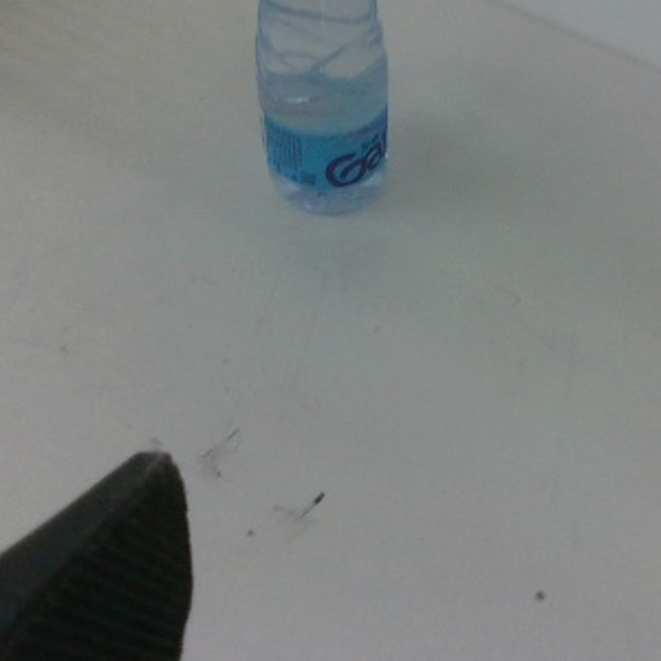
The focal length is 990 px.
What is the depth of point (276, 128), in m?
0.501
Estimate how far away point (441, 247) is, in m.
0.537
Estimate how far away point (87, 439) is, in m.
0.439
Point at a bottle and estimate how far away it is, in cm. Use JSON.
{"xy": [322, 56], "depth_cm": 46.1}
